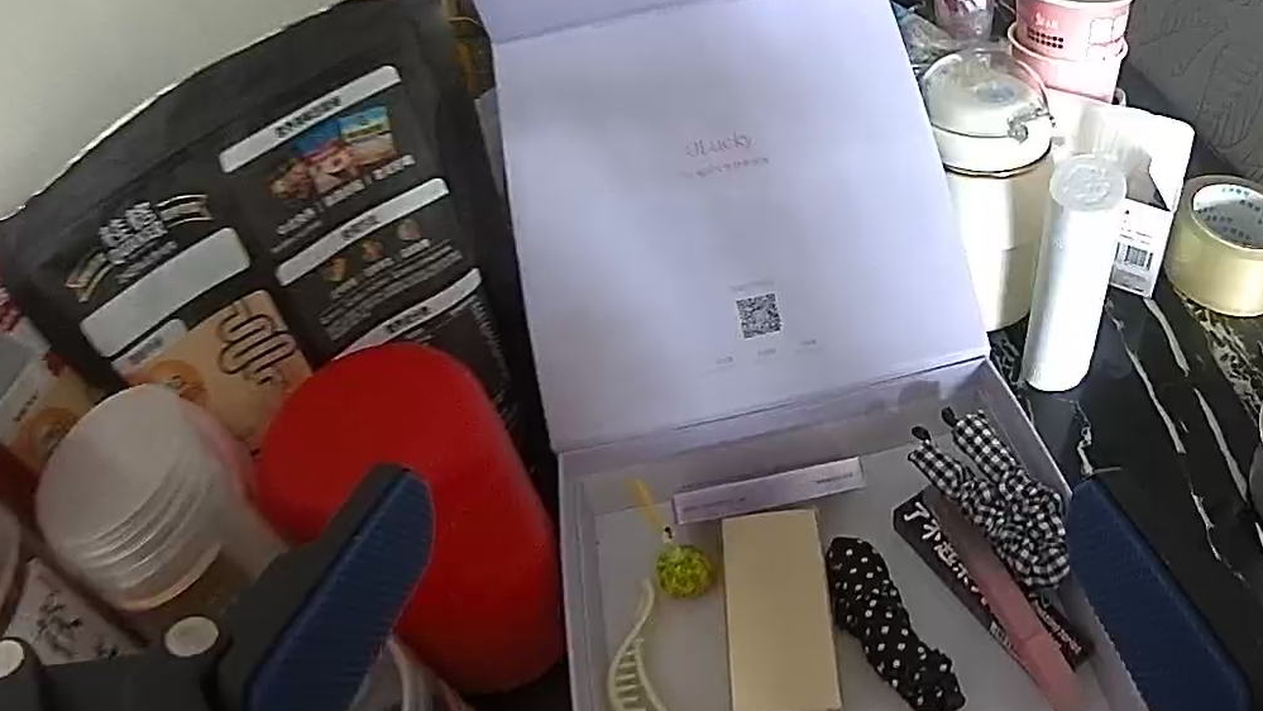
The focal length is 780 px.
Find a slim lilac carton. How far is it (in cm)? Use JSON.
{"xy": [766, 487], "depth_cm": 34.3}
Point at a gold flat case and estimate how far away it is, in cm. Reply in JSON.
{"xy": [779, 624], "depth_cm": 29.5}
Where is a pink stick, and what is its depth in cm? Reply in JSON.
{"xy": [1013, 624], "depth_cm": 28.6}
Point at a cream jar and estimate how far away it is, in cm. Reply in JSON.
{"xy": [988, 175], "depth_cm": 40.1}
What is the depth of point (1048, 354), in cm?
41.5
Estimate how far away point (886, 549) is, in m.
0.357
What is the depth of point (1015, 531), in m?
0.308
